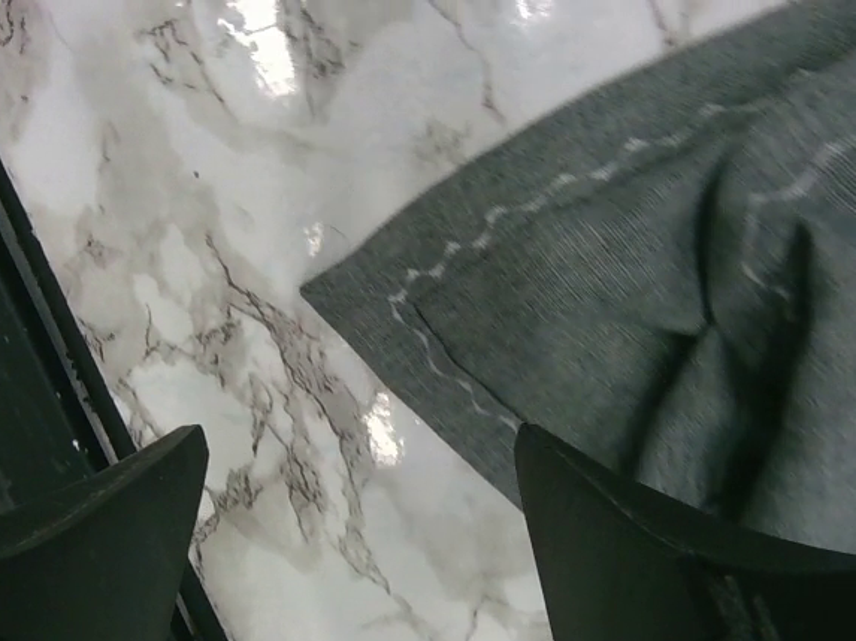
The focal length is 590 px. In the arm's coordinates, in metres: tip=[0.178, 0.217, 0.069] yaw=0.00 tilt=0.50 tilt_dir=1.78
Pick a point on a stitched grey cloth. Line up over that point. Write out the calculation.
Stitched grey cloth: at (628, 283)
Going straight down, the gripper lands at: (382, 355)
Gap right in the image ≈ 0.073 m
Gap up in the image ≈ 0.032 m
Image right, in the arm's axes = (cos(yaw), sin(yaw)) = (cos(0.00), sin(0.00)) = (1.000, 0.000)
Image up, in the arm's axes = (-sin(yaw), cos(yaw)) = (0.000, 1.000)
Move = gap right · image right + gap up · image up = 0.073 · (1.000, 0.000) + 0.032 · (0.000, 1.000) = (0.073, 0.032) m
New position = tip + move = (0.178, 0.217) + (0.073, 0.032) = (0.251, 0.249) m
Length of the move = √(0.073² + 0.032²) = 0.080 m
Already lined up (within 0.02 m)? 0.080 ≥ 0.02, so no
